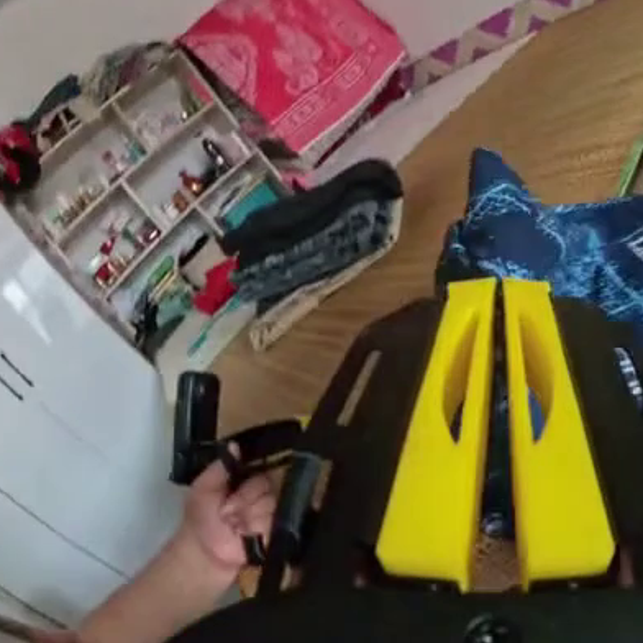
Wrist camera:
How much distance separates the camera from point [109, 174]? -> ~10.6 ft
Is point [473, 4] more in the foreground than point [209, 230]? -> Yep
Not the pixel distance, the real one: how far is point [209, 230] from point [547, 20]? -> ~8.5 ft
